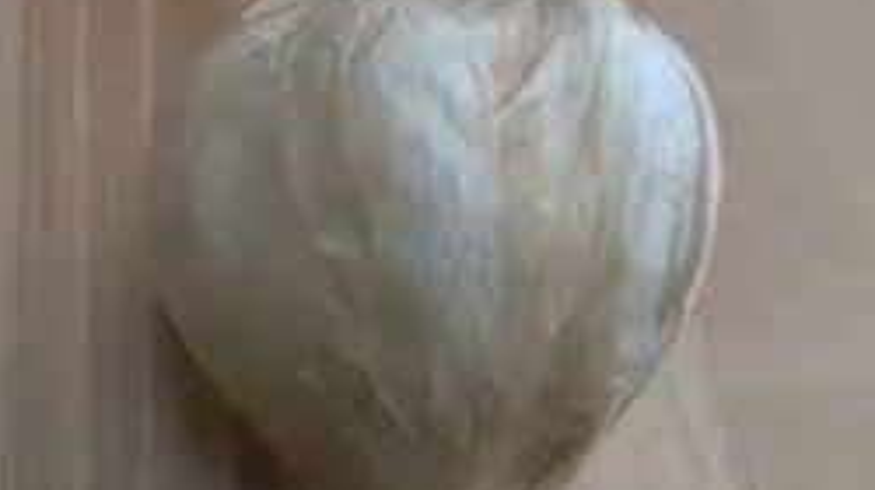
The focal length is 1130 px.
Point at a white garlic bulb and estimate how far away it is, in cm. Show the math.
Pixel: (439, 169)
Opposite edges: (159, 207), (616, 410)
Size in the image = √((616 − 159)² + (410 − 207)²) = 500 px
Actual size ≈ 4.2 cm
Depth = focal length × actual size ÷ size in the image = 1130 × 4.2 ÷ 500 = 9.5 cm
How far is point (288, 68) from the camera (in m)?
0.092
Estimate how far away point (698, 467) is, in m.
0.114
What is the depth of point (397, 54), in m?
0.090
